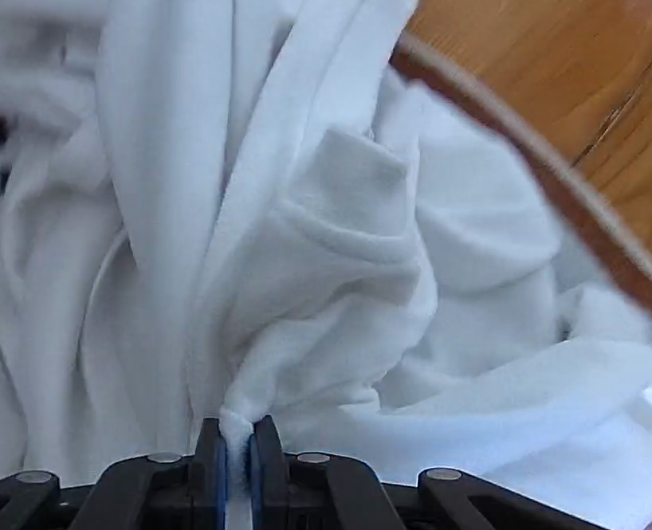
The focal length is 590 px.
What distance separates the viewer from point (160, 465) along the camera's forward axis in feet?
0.309

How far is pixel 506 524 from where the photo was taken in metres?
0.083

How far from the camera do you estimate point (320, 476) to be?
0.097 meters

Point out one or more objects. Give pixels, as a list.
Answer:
- white cotton garment [241, 162]

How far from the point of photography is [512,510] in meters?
0.083

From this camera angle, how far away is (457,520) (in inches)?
3.04
